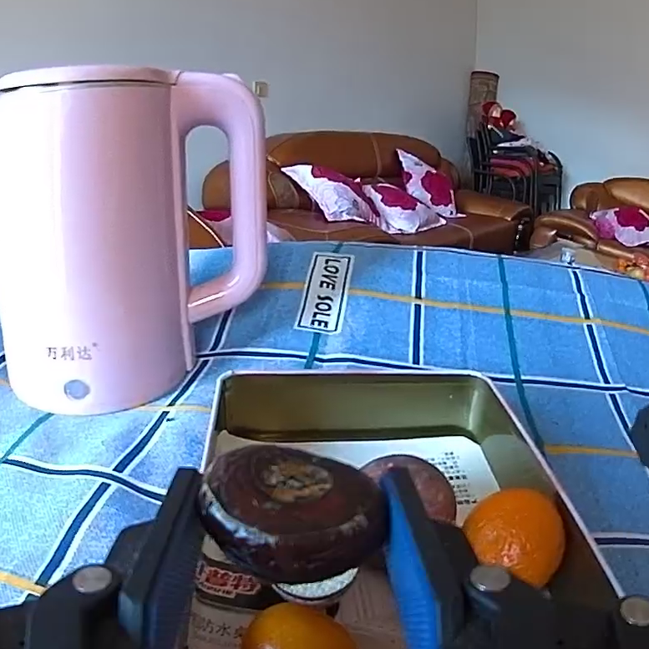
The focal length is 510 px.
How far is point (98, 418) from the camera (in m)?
0.303
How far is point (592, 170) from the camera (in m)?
3.466
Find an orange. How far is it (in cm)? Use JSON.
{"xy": [294, 646], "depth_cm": 13.8}
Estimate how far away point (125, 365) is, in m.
0.307
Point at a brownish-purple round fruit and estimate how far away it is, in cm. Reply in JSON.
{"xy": [289, 514], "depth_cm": 10.0}
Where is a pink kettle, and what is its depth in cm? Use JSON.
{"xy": [98, 306], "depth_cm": 29.1}
